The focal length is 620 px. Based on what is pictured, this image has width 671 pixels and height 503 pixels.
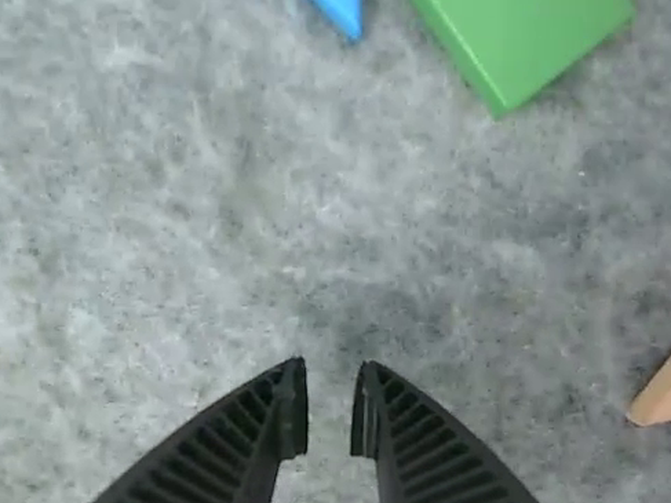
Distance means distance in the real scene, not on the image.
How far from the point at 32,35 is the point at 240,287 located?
6.8 centimetres

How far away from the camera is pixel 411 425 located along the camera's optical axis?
10.9 centimetres

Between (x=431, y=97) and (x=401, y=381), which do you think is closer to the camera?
(x=401, y=381)

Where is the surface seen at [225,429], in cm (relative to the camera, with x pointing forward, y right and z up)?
(10.4, -1.9, -3.0)

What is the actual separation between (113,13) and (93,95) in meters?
0.018

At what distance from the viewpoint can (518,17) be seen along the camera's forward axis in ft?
0.425

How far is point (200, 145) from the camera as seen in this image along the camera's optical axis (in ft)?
0.449

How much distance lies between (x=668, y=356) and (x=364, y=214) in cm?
8.1

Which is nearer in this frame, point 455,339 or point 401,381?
point 401,381

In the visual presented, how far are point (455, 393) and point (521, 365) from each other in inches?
0.67

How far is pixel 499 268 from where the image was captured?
0.466ft

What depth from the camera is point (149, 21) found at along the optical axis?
13.5cm

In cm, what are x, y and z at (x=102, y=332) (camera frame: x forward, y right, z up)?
(13.9, -5.2, -1.8)

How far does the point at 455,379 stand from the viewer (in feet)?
0.470

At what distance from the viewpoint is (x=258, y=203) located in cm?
13.9

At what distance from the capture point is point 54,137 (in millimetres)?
136

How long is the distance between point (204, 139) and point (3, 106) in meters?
0.042

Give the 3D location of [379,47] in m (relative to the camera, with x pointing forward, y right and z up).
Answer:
(0.138, 0.010, 0.044)

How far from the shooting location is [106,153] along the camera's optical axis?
0.137 m

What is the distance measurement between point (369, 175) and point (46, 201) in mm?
70
